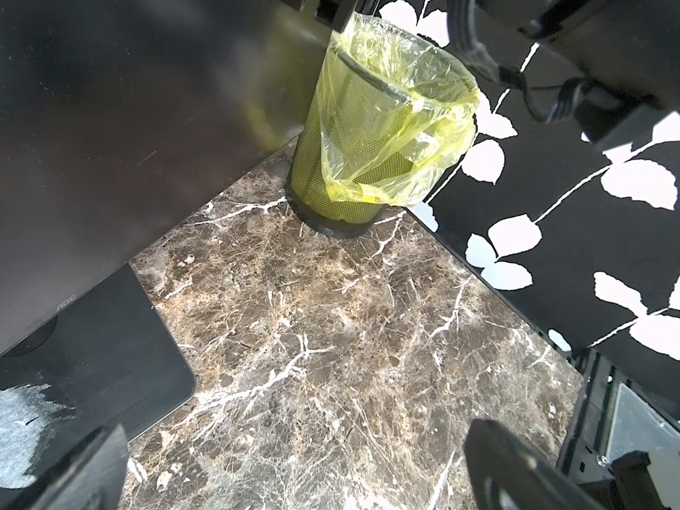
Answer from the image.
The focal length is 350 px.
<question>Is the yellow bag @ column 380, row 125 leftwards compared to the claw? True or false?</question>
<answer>false</answer>
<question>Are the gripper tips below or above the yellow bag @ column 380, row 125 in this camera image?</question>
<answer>below</answer>
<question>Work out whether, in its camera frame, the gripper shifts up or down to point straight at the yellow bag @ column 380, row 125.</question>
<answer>up</answer>
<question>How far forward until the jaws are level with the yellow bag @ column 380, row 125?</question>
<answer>38.4 cm</answer>
